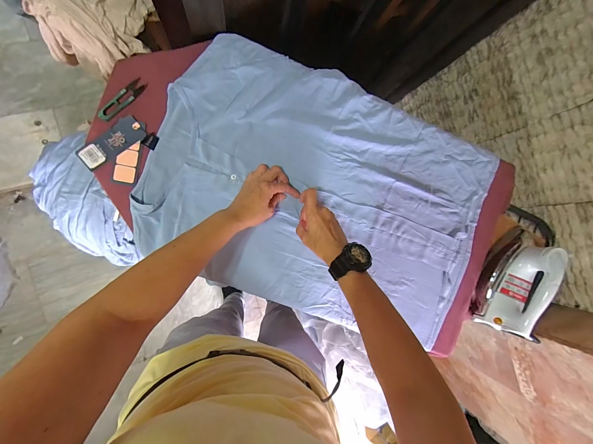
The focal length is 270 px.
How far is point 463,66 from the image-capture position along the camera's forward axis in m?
0.76

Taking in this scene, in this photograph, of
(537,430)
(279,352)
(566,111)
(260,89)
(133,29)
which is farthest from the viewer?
(133,29)

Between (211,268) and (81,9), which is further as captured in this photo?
(81,9)

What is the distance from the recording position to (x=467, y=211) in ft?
1.94

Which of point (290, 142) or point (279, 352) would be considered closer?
point (279, 352)

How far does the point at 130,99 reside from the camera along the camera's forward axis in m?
0.49

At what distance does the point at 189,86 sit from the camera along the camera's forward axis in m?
0.49

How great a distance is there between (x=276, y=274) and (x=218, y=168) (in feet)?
0.78

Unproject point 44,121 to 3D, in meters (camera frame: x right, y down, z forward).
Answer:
(-1.086, -0.435, 1.148)

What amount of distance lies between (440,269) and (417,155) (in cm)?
25.5

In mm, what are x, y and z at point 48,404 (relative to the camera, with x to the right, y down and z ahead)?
(-182, 135, 196)

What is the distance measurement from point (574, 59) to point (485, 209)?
333mm

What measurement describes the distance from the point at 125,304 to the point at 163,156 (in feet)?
1.02

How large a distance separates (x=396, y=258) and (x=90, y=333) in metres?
0.52

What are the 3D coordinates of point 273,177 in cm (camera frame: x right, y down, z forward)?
(-4.4, -8.4, 49.9)

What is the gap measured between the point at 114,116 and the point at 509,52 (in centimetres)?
88.1

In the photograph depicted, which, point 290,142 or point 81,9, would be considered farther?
point 81,9

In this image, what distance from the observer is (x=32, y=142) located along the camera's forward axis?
1.14m

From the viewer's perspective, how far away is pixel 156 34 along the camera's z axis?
2.655ft

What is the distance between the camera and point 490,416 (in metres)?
0.83

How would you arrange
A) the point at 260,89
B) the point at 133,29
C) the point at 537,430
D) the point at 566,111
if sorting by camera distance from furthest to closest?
the point at 133,29 > the point at 537,430 > the point at 566,111 > the point at 260,89

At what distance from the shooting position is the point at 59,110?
1.16m

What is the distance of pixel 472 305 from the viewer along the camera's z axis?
2.084 ft
